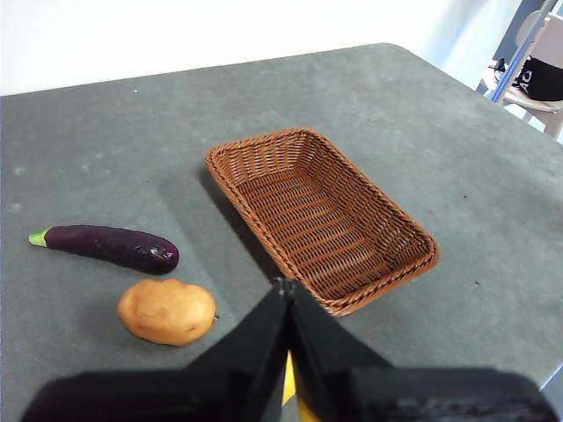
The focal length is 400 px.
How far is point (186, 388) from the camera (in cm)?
5.4
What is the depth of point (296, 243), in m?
0.536
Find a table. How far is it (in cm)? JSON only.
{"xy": [106, 141], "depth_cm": 62.9}
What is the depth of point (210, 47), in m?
0.842
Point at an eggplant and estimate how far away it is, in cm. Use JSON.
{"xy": [109, 246], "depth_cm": 44.8}
